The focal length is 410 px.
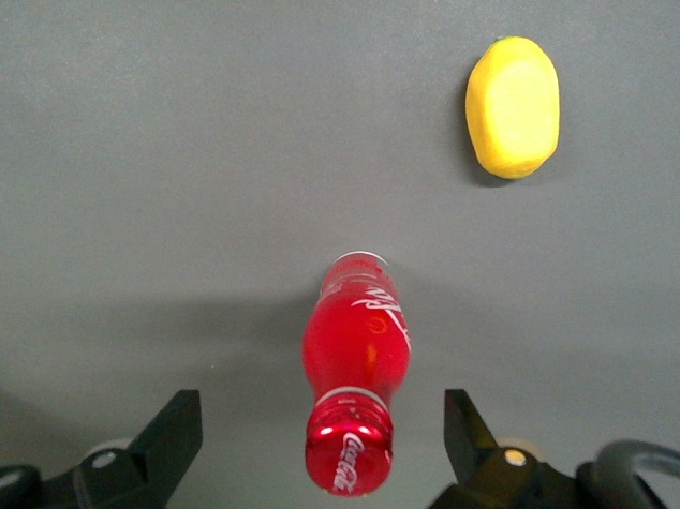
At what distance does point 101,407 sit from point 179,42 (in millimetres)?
286

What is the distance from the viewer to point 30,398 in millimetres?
334

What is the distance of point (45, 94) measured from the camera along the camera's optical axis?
283 millimetres

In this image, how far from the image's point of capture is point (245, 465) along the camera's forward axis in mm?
340

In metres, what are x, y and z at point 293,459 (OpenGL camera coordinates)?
(-0.038, -0.168, -0.337)

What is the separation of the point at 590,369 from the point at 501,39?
24.8cm

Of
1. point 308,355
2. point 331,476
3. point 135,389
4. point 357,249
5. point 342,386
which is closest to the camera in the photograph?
point 331,476

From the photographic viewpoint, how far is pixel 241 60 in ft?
0.897

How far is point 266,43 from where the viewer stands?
271mm

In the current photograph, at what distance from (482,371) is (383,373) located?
19.1cm

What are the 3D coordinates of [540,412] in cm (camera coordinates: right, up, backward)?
(15.7, -12.4, -32.0)

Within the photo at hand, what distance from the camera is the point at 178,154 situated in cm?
28.8

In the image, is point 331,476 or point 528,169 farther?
point 528,169

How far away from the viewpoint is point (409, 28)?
0.266 meters

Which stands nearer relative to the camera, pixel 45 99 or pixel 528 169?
pixel 528 169

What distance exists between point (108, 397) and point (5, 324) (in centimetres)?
9.6

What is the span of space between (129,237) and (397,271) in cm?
19.7

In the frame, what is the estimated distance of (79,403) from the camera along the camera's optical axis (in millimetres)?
333

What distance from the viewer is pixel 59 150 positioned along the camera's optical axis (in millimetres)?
291

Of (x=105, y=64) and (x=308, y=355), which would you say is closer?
(x=308, y=355)

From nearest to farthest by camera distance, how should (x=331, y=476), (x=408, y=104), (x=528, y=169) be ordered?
1. (x=331, y=476)
2. (x=528, y=169)
3. (x=408, y=104)

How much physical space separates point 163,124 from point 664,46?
0.334m

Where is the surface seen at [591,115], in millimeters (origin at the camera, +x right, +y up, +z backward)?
(168, 93, -272)
